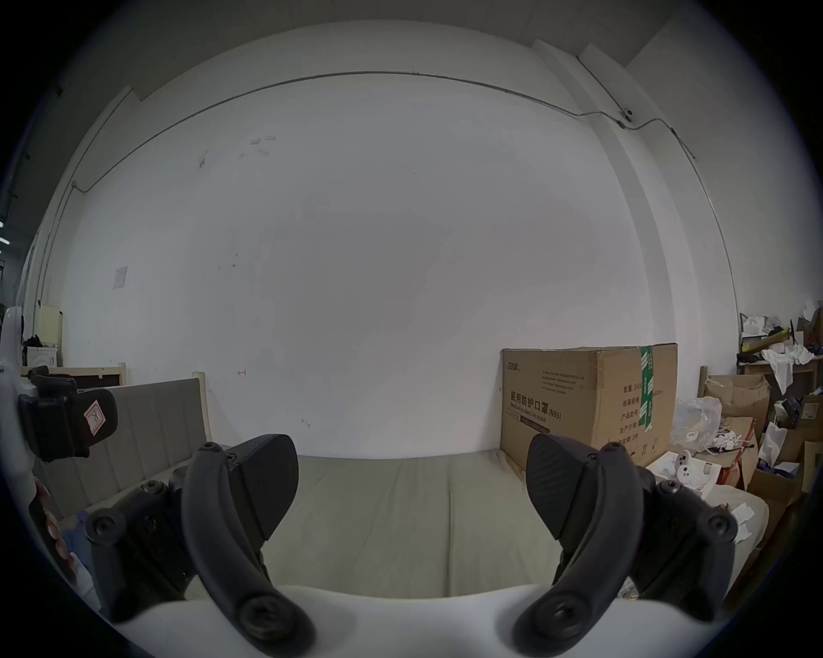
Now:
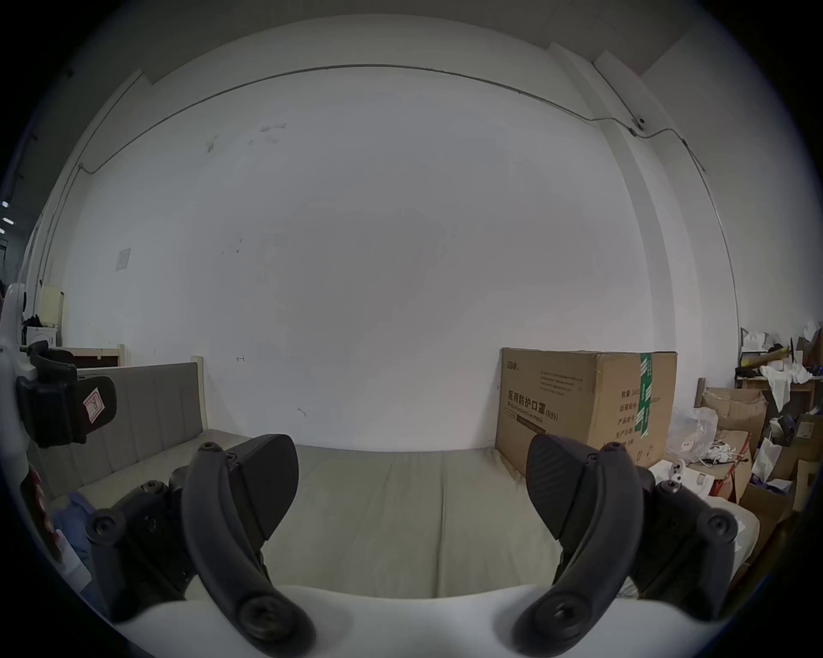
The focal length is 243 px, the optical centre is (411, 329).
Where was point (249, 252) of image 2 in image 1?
[246, 265]
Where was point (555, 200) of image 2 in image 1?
[548, 199]
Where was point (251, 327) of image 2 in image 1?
[251, 340]
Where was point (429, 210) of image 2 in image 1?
[423, 215]
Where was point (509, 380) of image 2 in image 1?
[511, 381]
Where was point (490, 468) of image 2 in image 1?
[496, 470]
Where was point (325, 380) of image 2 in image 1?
[327, 390]
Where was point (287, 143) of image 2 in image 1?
[279, 155]
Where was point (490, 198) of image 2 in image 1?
[483, 200]
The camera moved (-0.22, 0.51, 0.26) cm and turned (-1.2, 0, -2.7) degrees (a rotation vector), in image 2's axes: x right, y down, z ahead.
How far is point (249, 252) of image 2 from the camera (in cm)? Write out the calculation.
In image 1: (246, 265)
Lens distortion: too large to triangulate
Depth: about 101.0 cm
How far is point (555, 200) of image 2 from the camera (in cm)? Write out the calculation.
In image 1: (548, 199)
Lens distortion: too large to triangulate
Depth: about 118.5 cm
